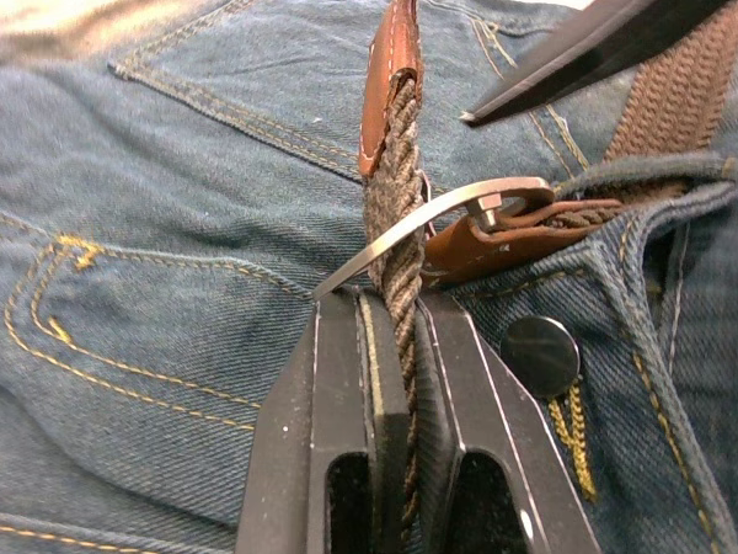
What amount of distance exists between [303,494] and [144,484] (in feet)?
0.219

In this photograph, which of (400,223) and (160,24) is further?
(160,24)

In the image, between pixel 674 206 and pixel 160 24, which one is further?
pixel 160 24

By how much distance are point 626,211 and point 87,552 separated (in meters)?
0.128

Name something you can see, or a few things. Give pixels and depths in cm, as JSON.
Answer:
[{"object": "belt", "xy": [397, 227], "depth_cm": 8.1}]

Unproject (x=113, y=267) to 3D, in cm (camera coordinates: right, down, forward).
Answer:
(-7.5, -0.3, 14.1)

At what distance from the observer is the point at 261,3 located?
270mm

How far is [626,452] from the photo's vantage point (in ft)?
0.254

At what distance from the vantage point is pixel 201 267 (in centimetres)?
14.1

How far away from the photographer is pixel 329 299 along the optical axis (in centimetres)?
8.2

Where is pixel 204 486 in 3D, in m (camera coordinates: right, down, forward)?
(-0.035, 0.044, 0.102)

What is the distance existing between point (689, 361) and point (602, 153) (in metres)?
0.094

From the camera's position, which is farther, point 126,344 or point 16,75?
point 16,75

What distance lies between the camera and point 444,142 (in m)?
0.193

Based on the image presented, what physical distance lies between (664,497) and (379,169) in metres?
0.071

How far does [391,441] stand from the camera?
62 mm

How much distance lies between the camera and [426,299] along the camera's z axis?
83 mm

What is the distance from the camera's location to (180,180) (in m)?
0.170
